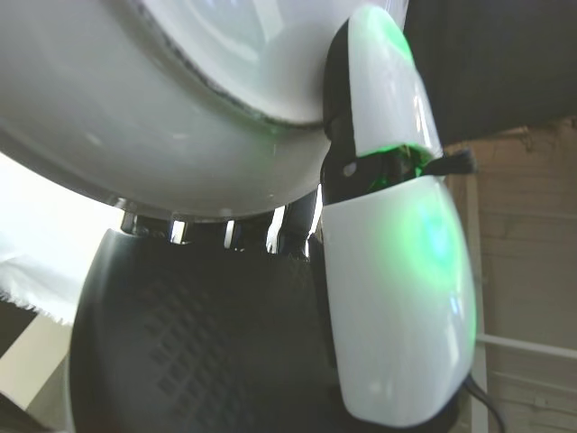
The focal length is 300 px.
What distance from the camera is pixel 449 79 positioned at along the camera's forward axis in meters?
0.95

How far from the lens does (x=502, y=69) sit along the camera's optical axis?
92.0cm

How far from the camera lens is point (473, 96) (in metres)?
0.99

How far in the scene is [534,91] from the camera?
0.96 meters

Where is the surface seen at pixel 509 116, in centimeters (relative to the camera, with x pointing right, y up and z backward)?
(75.5, 43.1, -103.7)

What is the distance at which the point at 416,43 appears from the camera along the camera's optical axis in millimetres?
865

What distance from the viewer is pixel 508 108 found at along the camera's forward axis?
3.340ft

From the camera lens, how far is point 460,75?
937mm

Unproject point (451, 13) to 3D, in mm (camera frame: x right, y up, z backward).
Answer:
(430, 625, -809)

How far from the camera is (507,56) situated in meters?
0.89

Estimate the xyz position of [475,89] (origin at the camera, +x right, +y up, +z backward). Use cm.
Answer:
(59.3, 49.4, -97.4)

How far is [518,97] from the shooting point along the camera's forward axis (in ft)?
3.23
